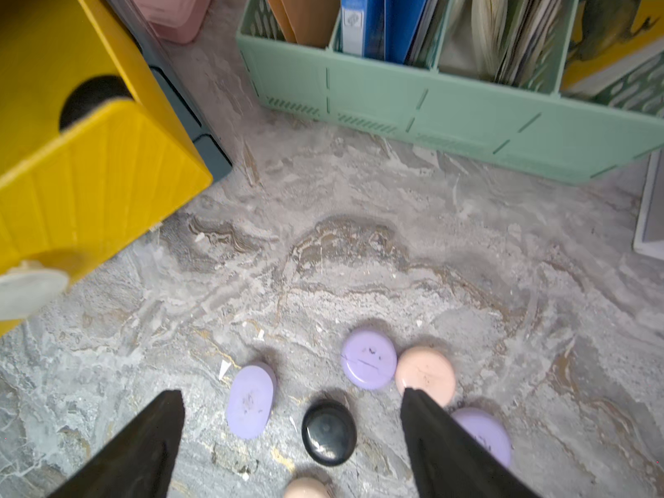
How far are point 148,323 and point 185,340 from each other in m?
0.05

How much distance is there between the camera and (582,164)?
26.3 cm

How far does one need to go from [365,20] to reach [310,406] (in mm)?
303

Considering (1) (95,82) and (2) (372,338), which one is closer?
(1) (95,82)

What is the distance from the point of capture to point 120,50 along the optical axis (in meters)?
0.09

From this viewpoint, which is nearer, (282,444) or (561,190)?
(282,444)

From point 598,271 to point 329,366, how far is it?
0.26 meters

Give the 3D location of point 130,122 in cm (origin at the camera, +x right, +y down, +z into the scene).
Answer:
(-6.5, -3.8, 8.2)

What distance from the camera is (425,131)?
0.900 ft

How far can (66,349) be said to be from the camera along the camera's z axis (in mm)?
271

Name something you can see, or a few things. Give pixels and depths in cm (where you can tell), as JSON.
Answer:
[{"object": "pink case", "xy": [307, 489]}, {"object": "lilac case", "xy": [487, 430], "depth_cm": 24.6}]

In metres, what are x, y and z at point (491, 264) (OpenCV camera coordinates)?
(0.147, 0.014, 0.286)

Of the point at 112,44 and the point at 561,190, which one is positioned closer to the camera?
the point at 112,44

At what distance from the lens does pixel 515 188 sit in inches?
11.62

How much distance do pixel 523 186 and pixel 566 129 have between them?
0.07m

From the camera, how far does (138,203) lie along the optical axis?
0.12m

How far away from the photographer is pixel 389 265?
285 millimetres

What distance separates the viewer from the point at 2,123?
5.19 inches
